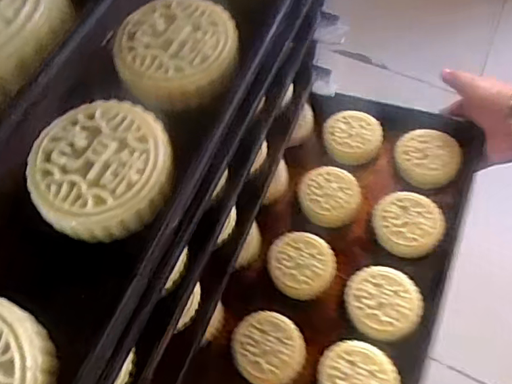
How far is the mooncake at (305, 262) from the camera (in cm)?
55.0
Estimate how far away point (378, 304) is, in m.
0.49
